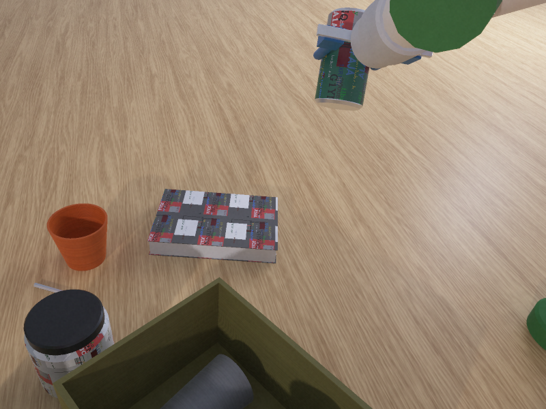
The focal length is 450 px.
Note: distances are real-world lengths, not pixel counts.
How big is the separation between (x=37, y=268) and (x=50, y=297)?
0.192 metres

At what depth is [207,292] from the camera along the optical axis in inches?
20.47

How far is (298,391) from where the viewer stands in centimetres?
49.6

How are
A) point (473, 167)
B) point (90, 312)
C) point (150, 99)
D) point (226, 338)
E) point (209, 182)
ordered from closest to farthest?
point (90, 312) < point (226, 338) < point (209, 182) < point (473, 167) < point (150, 99)

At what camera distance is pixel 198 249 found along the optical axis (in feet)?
2.335

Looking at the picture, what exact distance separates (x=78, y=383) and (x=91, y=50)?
1.204 metres

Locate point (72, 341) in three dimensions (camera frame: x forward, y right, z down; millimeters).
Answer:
(469, -209, 143)

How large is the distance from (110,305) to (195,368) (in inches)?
6.39

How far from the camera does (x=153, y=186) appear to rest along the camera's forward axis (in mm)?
861

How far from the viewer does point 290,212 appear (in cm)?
83.5

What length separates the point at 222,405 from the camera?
1.568ft

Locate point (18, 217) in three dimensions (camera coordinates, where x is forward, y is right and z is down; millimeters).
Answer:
(761, -430, 21)

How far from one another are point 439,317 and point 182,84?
2.975 ft

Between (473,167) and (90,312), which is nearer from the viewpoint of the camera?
(90,312)

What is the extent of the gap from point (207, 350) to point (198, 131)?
58.5 cm

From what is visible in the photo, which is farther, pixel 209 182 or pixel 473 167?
pixel 473 167

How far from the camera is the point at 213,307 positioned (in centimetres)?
54.7

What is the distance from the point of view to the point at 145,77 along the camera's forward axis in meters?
1.254

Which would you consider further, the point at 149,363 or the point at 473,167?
the point at 473,167

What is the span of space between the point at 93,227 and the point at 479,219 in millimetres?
700

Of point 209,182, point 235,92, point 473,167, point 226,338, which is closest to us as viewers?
point 226,338

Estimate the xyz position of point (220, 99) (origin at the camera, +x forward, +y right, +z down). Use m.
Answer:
(1.183, -0.137, -0.275)

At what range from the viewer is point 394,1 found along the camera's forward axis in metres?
0.323
